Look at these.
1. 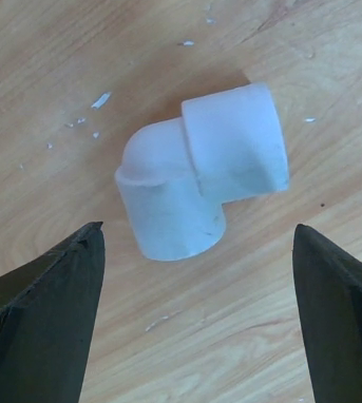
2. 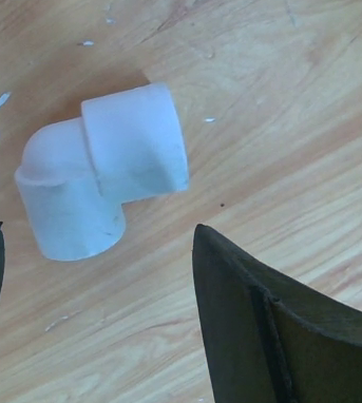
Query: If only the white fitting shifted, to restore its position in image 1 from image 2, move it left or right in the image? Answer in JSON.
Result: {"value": "right"}
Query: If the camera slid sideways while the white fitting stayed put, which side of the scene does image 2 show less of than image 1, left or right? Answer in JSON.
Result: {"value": "left"}
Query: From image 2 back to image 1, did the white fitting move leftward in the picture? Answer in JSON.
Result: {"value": "no"}
